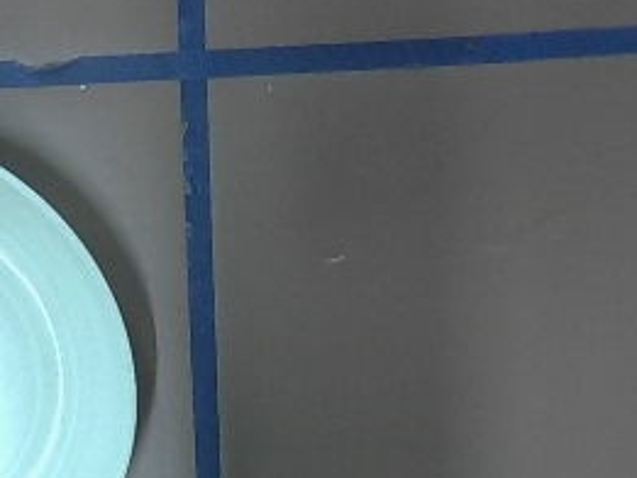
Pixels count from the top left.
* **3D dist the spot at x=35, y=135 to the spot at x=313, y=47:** 0.106 metres
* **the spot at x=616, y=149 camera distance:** 0.441 metres
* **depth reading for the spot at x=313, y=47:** 0.423 metres
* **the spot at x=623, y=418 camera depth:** 0.455 metres
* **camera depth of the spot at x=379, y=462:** 0.446 metres
